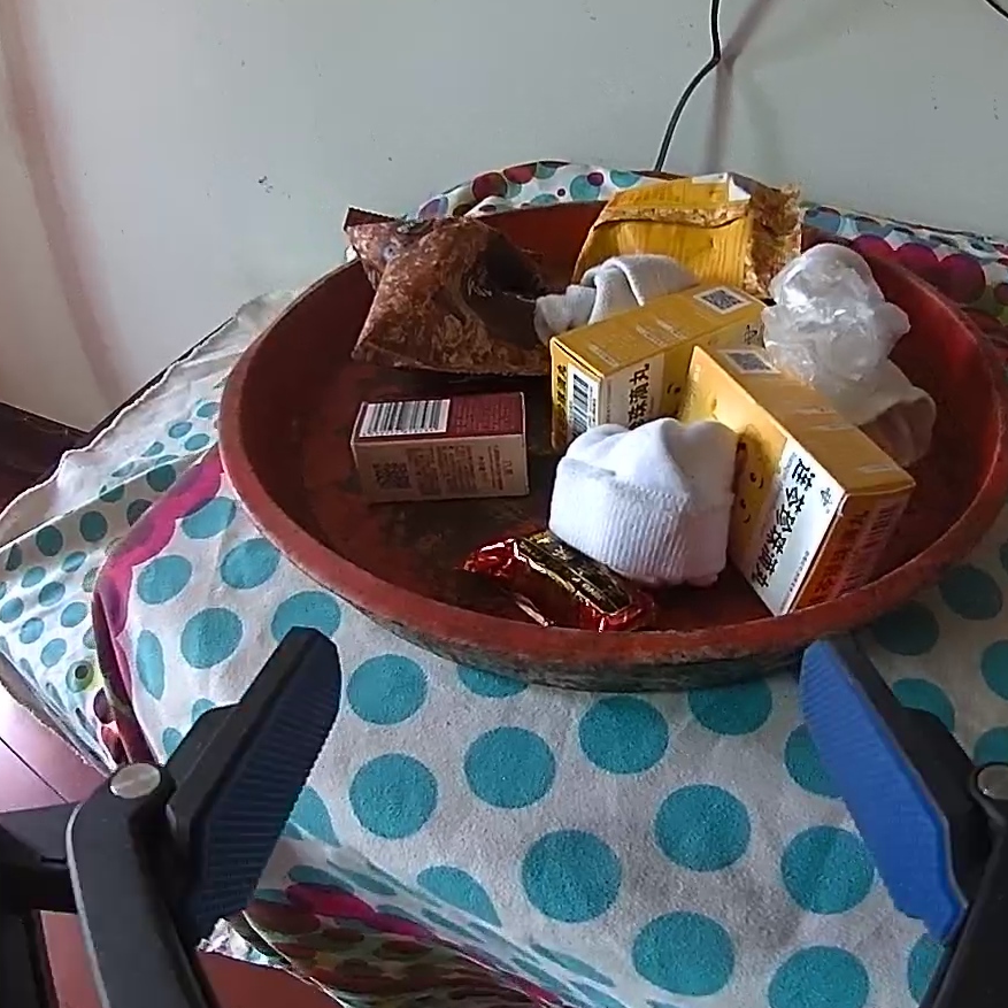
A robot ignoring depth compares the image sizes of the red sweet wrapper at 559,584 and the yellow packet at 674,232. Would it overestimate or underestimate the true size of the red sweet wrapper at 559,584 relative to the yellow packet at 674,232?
overestimate

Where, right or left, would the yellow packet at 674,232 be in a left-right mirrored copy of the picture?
left

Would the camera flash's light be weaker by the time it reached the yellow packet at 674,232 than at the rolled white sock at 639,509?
yes

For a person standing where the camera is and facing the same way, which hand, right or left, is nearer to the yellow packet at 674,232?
right

